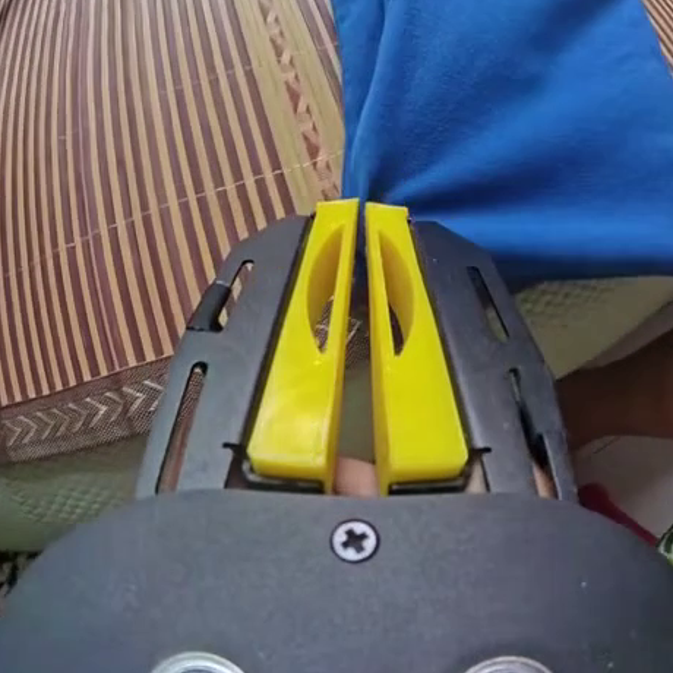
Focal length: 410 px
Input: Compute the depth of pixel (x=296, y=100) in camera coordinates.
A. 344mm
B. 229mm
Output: B.
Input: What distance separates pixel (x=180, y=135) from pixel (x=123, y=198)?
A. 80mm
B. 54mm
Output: B.
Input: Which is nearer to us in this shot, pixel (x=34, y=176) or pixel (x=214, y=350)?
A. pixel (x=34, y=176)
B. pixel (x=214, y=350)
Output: B.
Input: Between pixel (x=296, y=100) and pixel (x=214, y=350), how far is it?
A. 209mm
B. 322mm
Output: A.
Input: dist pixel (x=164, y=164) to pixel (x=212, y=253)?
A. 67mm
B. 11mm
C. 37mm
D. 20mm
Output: A.
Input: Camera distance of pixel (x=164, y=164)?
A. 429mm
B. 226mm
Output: B.
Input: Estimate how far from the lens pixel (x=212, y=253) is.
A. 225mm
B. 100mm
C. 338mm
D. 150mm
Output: A.
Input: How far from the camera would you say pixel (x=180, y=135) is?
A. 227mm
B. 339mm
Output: A.
